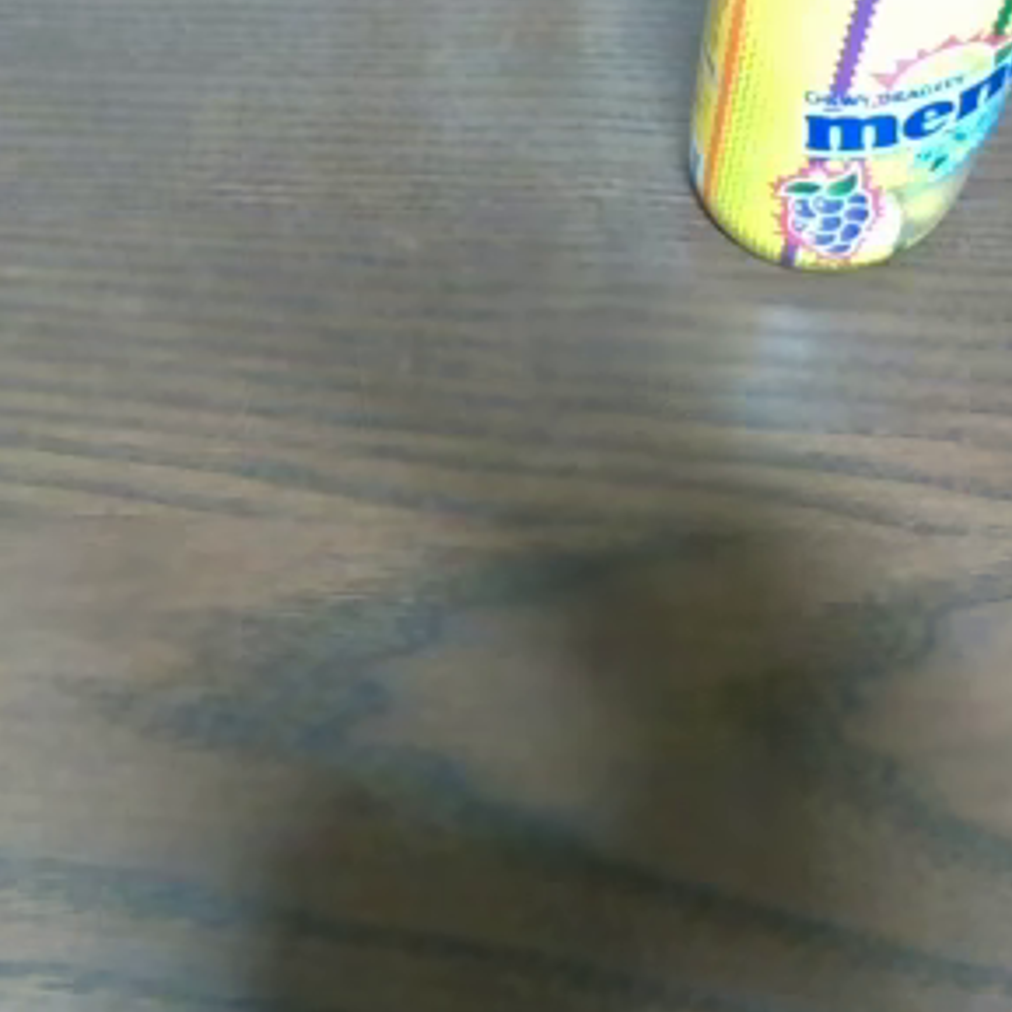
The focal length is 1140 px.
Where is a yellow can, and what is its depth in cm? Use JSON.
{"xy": [859, 75], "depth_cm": 18.6}
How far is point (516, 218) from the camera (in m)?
0.242
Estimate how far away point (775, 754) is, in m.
0.199
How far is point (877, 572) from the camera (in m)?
0.210
